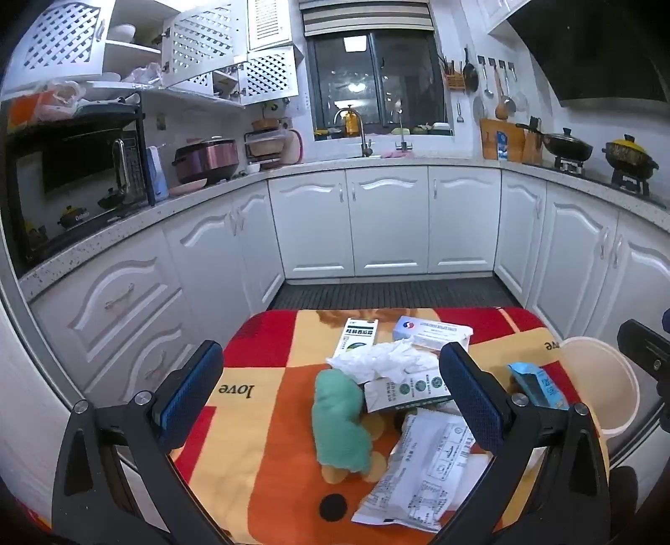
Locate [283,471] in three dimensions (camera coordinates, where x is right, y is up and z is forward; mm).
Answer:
(-52, -211, 213)

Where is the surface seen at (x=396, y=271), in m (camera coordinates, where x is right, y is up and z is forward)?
(0.394, 0.016, 1.546)

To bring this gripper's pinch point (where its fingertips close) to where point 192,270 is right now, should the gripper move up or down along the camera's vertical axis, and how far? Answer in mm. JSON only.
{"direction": "up", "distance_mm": 46}

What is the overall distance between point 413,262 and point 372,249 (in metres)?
0.267

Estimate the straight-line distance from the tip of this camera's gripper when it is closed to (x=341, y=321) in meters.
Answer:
0.329

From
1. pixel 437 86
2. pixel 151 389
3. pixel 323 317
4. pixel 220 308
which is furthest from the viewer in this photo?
pixel 437 86

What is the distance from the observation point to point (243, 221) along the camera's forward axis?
1125mm

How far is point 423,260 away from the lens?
1.498 metres

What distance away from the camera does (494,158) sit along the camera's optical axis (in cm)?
129.4

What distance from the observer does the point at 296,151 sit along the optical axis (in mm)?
1799

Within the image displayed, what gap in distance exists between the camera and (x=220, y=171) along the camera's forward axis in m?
1.074

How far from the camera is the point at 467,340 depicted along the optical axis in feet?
1.136

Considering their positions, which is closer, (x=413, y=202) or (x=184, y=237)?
(x=184, y=237)

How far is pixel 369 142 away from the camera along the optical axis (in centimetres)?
166.0

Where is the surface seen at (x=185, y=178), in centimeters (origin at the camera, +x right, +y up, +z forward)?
(-73.1, 47.5, 107.5)

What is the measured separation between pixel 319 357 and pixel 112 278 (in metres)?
0.500

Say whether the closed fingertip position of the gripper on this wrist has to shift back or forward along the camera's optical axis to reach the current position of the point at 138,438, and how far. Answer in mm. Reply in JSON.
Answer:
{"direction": "back", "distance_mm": 86}

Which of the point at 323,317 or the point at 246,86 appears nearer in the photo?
the point at 323,317

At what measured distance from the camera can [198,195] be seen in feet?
2.503

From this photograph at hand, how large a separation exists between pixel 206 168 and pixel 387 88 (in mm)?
1535

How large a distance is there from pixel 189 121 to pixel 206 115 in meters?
0.148

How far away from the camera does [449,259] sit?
1467mm

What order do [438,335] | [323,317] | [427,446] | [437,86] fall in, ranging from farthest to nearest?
[437,86]
[323,317]
[438,335]
[427,446]

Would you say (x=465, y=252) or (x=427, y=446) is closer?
(x=427, y=446)

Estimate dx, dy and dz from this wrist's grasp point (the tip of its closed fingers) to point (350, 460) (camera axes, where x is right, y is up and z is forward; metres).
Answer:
(0.018, -0.147, 0.074)

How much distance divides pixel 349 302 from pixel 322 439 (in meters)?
1.216

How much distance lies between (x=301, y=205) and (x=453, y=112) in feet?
4.456
